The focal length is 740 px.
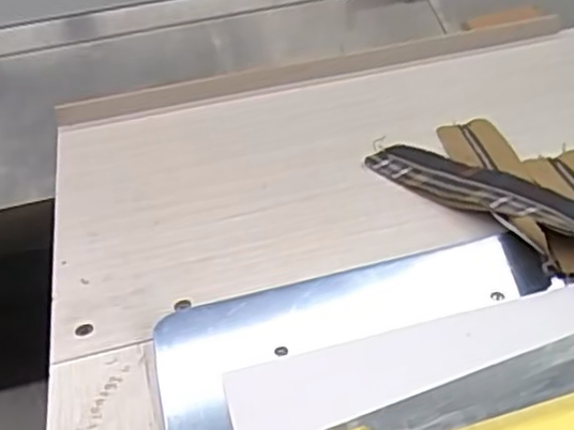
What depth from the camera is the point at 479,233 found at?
54.7 centimetres

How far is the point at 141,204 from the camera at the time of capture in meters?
0.650

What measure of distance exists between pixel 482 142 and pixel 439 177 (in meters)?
0.110

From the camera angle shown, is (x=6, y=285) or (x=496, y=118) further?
(x=6, y=285)

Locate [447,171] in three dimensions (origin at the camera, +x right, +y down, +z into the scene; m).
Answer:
(0.135, -0.037, 0.623)

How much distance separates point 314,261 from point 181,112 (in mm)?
337

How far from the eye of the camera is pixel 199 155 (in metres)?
0.713

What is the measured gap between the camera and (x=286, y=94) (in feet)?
2.755

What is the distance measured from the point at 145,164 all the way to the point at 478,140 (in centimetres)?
31.9

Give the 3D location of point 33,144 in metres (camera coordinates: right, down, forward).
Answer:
(-0.348, -0.096, 1.029)

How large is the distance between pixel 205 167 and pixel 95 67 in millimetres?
511

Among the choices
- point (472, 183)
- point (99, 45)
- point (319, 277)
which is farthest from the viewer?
point (99, 45)

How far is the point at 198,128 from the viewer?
2.569 feet

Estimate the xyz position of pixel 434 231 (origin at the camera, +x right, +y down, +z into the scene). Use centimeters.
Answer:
(11.1, 1.3, 55.9)

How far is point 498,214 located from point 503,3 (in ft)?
2.738

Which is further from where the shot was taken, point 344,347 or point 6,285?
point 6,285

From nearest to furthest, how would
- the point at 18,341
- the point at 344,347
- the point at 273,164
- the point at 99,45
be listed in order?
the point at 344,347
the point at 273,164
the point at 99,45
the point at 18,341

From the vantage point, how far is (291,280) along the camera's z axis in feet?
1.733

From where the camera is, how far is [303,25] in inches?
47.76

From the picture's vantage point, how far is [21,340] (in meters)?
1.310

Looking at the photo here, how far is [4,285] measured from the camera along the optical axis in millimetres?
1243

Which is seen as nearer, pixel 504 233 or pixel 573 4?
pixel 504 233

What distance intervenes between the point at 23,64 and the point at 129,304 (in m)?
0.736
